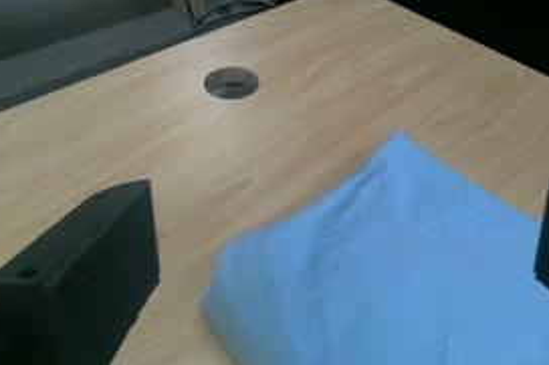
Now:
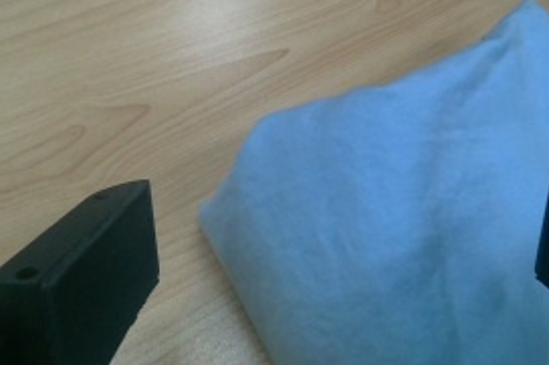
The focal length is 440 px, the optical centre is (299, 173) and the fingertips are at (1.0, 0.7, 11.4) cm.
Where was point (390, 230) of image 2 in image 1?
[293, 298]
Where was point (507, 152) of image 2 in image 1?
[369, 243]
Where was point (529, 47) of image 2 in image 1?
[392, 168]
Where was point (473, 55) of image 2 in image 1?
[344, 188]
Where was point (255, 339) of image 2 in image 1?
out of view
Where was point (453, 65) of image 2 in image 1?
[329, 199]
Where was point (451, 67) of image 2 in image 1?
[327, 200]
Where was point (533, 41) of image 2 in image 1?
[395, 163]
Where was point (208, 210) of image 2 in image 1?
[204, 297]
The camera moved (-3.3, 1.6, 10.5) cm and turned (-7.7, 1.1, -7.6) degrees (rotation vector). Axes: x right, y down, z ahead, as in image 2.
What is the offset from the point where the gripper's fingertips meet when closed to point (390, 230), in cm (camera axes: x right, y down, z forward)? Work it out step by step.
Same point in image 1: (293, 298)
Lens distortion: small
Corrected for the turn = (293, 298) rotated by (7.7, -1.1, 7.6) degrees = (273, 234)
Parallax in x = 273 - 390 = -117 px
Pixels from centre = 273 - 299 = -26 px
Depth = (focal length * move right - pixels from centre * move ahead) / parallax = (440 * (-3.3) - (-26) * 10.5) / (-117) = (-1452 - (-273)) / (-117) = -1179 / (-117) = 10.1 cm
Right of the camera = (x - centre x) * depth / focal length = (390 - 299) * 10.1 / 440 = 2.1 cm
Down from the camera = (y - centre y) * depth / focal length = (230 - 173) * 10.1 / 440 = 1.3 cm
Offset = (right, down, depth) - fingertips = (2.1, 1.3, 10.1) - (1.0, 0.7, 11.4) = (1.1, 0.6, -1.3) cm
Between the fingers? yes
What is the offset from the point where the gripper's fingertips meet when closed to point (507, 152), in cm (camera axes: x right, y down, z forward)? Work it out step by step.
Same point in image 1: (369, 243)
Lens distortion: small
Corrected for the turn = (369, 243) rotated by (7.7, -1.1, 7.6) degrees = (354, 191)
Parallax in x = 354 - 507 = -153 px
Pixels from centre = 354 - 299 = 55 px
Depth = (focal length * move right - pixels from centre * move ahead) / parallax = (440 * (-3.3) - 55 * 10.5) / (-153) = (-1452 - 577.5) / (-153) = -2029.5 / (-153) = 13.3 cm
Right of the camera = (x - centre x) * depth / focal length = (507 - 299) * 13.3 / 440 = 6.3 cm
Down from the camera = (y - centre y) * depth / focal length = (152 - 173) * 13.3 / 440 = -0.6 cm
Offset = (right, down, depth) - fingertips = (6.3, -0.6, 13.3) - (1.0, 0.7, 11.4) = (5.3, -1.3, 1.9) cm
Between the fingers? no
